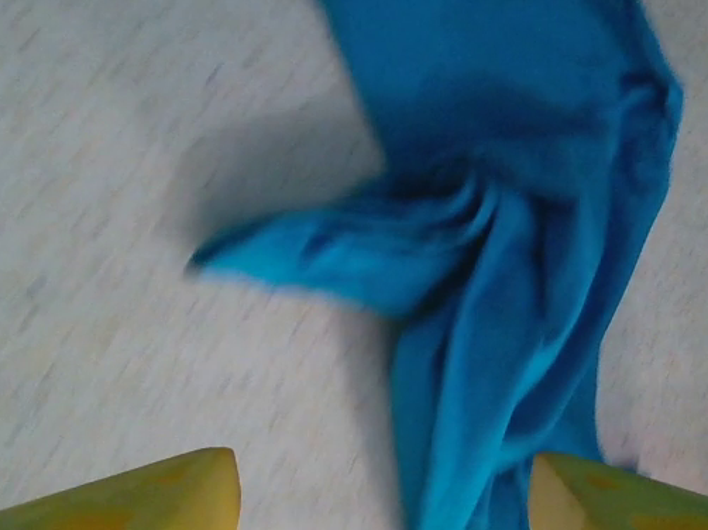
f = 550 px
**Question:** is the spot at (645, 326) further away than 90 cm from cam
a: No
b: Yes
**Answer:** a: No

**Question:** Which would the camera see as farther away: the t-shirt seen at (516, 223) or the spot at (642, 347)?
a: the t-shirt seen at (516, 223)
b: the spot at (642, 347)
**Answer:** b: the spot at (642, 347)

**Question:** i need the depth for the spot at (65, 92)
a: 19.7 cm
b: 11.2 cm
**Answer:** a: 19.7 cm

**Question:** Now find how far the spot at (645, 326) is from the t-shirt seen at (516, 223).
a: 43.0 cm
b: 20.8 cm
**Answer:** b: 20.8 cm

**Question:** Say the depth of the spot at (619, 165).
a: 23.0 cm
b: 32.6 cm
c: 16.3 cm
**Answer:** b: 32.6 cm

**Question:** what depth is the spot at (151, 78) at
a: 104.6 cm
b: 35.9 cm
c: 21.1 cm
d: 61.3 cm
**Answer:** c: 21.1 cm

